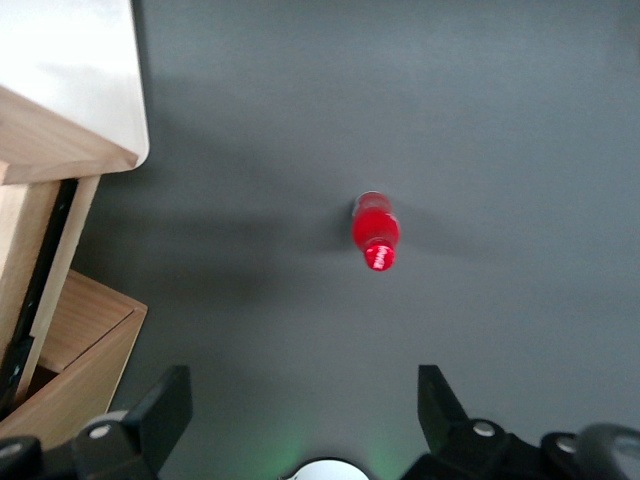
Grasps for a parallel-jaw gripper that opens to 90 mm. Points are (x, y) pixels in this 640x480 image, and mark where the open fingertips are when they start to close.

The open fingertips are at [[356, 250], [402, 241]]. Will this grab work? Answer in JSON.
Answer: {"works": true}

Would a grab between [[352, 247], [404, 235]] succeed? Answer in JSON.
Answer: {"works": true}

